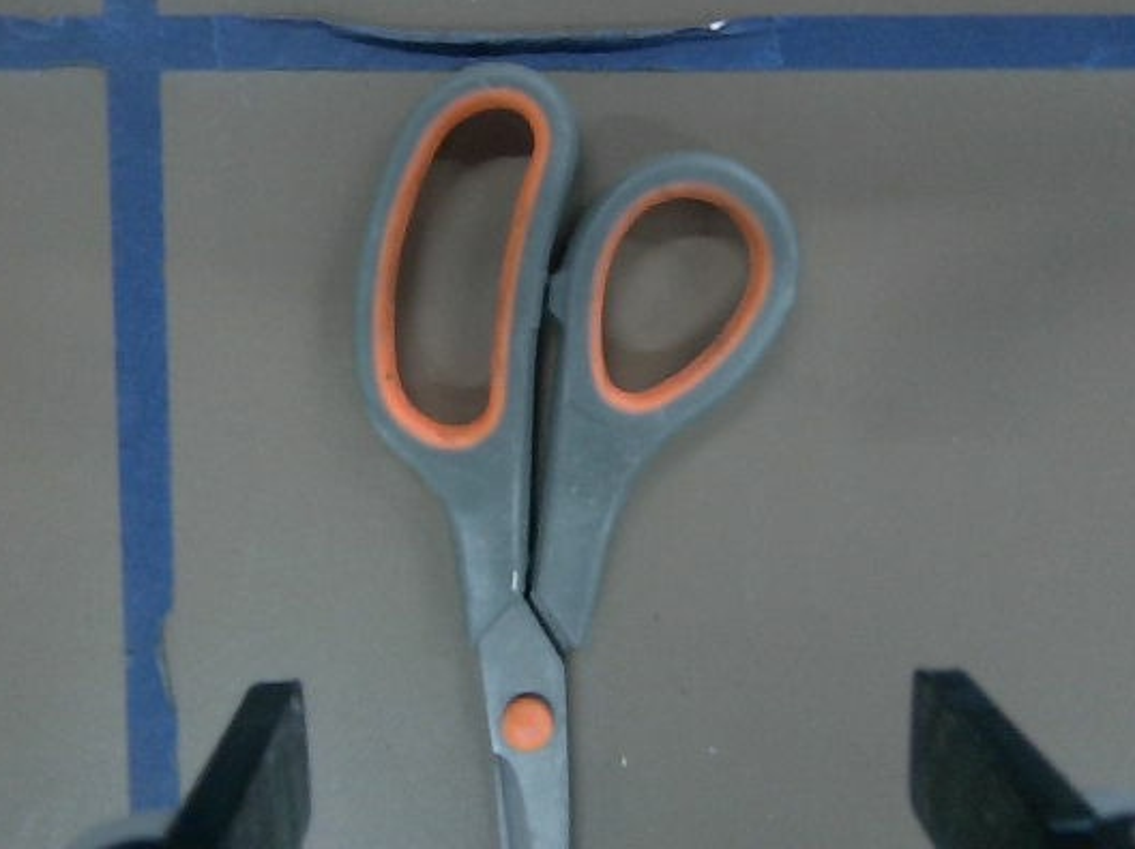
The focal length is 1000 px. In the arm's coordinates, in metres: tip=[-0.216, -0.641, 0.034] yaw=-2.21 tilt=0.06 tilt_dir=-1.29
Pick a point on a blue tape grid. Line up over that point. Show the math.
Blue tape grid: at (140, 43)
Where the gripper would land: (587, 636)
Gap right in the image ~ -0.079 m
Gap up in the image ~ 0.112 m
Image right, in the arm's axes = (cos(yaw), sin(yaw)) = (cos(-2.21), sin(-2.21)) = (-0.597, -0.803)
Image up, in the arm's axes = (-sin(yaw), cos(yaw)) = (0.803, -0.597)
Move = gap right * image right + gap up * image up = -0.079 * (-0.597, -0.803) + 0.112 * (0.803, -0.597) = (0.137, -0.003) m
Goal = tip + move = (-0.216, -0.641) + (0.137, -0.003) = (-0.079, -0.644) m
Distance to move = sqrt(0.137**2 + (-0.003)**2) = 0.137 m
Lined up before moving (within 0.02 m)? 0.137 >= 0.02, so no
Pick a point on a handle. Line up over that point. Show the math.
Handle: at (473, 462)
Where the gripper would land: (587, 636)
Gap right in the image ~ -0.021 m
Gap up in the image ~ 0.034 m
Image right, in the arm's axes = (cos(yaw), sin(yaw)) = (cos(-2.21), sin(-2.21)) = (-0.597, -0.803)
Image up, in the arm's axes = (-sin(yaw), cos(yaw)) = (0.803, -0.597)
Move = gap right * image right + gap up * image up = -0.021 * (-0.597, -0.803) + 0.034 * (0.803, -0.597) = (0.040, -0.003) m
Goal = tip + move = (-0.216, -0.641) + (0.040, -0.003) = (-0.176, -0.644) m
Distance to move = sqrt(0.040**2 + (-0.003)**2) = 0.040 m
Lined up before moving (within 0.02 m)? 0.040 >= 0.02, so no
